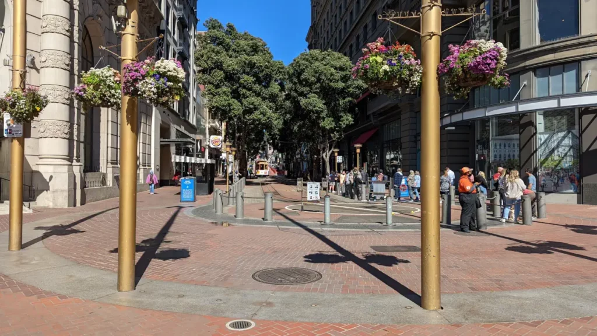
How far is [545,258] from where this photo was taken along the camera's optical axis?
7.65 m

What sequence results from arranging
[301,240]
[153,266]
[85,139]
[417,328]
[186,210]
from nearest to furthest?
[417,328], [153,266], [301,240], [186,210], [85,139]

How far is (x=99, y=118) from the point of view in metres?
21.0

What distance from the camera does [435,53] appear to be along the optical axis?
4629mm

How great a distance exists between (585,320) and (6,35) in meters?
21.5

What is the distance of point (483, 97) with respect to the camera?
23.0 metres

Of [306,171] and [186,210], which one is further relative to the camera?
[306,171]

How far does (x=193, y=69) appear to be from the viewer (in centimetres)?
5069

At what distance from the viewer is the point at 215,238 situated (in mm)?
9914

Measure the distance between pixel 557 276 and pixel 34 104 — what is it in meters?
10.1

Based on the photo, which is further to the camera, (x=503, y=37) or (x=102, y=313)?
(x=503, y=37)

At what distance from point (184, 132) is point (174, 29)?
33.6 feet

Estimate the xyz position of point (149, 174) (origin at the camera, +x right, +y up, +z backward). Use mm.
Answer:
(-9842, -404, -26672)

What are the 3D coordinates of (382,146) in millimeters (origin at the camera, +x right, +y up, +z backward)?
(7793, 1968, -37344)

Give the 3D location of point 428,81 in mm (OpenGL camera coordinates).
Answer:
(1494, 993, -4629)

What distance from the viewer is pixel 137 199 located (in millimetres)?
20984

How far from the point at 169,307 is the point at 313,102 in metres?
30.4

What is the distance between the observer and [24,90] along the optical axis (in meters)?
8.18

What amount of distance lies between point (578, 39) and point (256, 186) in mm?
26017

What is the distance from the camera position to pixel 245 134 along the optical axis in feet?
126

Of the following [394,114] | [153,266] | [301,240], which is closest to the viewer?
[153,266]

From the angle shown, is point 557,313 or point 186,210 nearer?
point 557,313

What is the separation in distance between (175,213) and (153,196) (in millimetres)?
9349
